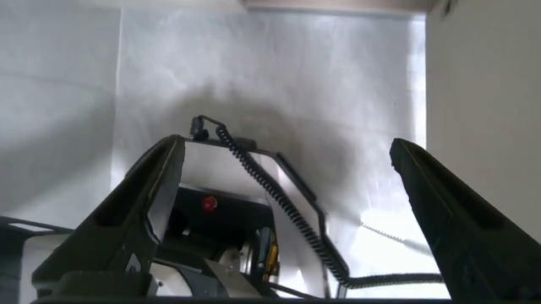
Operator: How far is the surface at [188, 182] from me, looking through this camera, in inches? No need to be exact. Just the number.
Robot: 23
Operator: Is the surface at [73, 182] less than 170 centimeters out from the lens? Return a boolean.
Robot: True
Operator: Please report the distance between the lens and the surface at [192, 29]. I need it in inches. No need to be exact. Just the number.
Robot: 31
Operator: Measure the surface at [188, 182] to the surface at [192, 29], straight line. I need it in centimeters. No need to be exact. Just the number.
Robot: 47
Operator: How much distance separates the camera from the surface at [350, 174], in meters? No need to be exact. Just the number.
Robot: 0.74
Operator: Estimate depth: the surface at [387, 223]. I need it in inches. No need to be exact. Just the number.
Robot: 29
